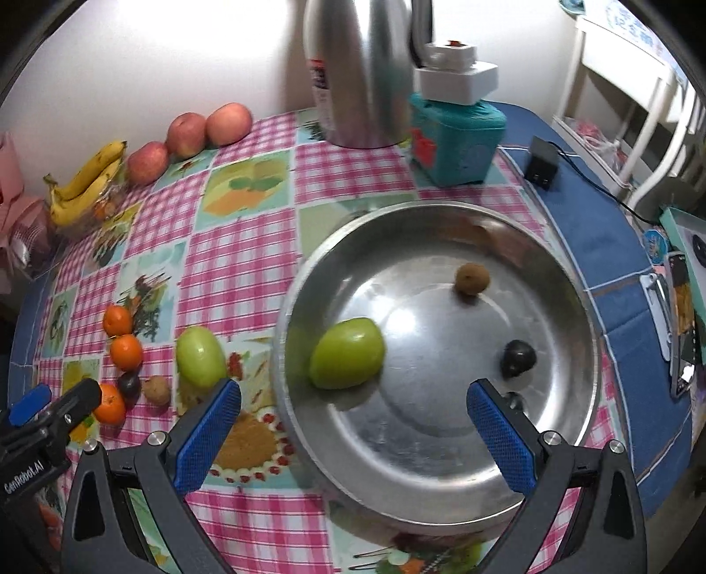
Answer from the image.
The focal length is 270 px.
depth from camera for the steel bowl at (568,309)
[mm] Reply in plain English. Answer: Seen from the camera, the steel bowl at (568,309) lies at a depth of 160 mm.
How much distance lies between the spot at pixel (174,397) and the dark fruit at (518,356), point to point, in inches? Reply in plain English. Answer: The real-world distance between the spot at pixel (174,397) and the dark fruit at (518,356) is approximately 10.3 in.
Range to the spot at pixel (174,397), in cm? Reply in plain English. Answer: The spot at pixel (174,397) sits 18.0 cm from the camera.
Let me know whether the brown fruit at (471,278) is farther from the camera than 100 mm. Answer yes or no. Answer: Yes.
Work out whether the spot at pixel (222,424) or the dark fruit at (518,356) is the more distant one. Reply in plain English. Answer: Of the spot at pixel (222,424) and the dark fruit at (518,356), the one with the larger depth is the dark fruit at (518,356).
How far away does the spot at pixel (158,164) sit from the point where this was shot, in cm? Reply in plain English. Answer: The depth of the spot at pixel (158,164) is 30.4 cm.
